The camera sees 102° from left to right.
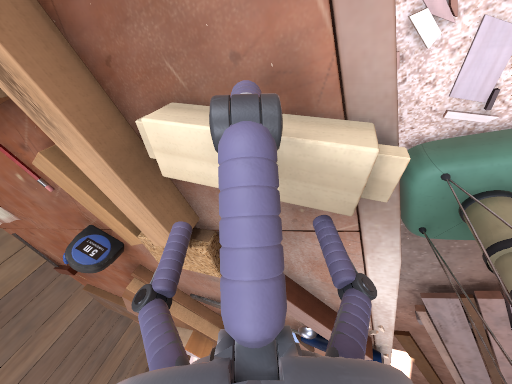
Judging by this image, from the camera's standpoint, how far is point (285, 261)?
250 mm

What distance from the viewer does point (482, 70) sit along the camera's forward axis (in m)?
0.705

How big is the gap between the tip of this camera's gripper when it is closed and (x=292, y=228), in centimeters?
9.3

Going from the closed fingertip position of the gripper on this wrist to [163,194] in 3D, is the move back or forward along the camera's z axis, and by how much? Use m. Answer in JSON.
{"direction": "forward", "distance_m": 0.079}

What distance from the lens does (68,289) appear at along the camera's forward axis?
6.316ft

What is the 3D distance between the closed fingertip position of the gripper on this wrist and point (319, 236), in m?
0.054

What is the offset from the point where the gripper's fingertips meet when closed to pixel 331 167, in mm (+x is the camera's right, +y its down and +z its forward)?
(44, -13, -19)

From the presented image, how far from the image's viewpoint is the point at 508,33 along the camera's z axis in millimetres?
638

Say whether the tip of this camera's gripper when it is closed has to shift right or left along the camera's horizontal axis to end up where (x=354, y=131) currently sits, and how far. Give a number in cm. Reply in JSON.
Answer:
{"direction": "right", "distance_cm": 5.7}

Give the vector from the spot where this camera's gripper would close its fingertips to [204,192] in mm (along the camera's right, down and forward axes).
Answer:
(-51, 0, 85)

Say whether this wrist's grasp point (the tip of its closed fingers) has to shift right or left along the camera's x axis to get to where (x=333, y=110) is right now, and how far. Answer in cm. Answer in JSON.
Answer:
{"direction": "right", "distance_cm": 5.1}

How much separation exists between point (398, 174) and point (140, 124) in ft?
0.569

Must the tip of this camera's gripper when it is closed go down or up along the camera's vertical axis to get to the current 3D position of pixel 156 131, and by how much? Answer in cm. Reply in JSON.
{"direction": "up", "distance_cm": 4.0}

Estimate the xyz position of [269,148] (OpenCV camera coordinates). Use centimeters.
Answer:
(0.3, -0.9, 4.4)

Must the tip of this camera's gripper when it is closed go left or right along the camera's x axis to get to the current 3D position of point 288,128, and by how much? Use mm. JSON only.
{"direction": "right", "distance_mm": 22}

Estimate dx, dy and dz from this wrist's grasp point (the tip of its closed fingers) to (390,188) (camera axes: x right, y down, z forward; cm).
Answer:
(8.2, -0.2, -1.1)

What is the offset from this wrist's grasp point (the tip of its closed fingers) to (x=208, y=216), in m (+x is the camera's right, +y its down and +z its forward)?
(-0.052, 0.028, 0.110)

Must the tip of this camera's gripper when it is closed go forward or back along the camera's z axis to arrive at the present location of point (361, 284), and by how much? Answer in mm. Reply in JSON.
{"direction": "back", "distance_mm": 23}

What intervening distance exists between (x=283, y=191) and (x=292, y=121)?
0.143 ft

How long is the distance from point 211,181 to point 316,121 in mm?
82
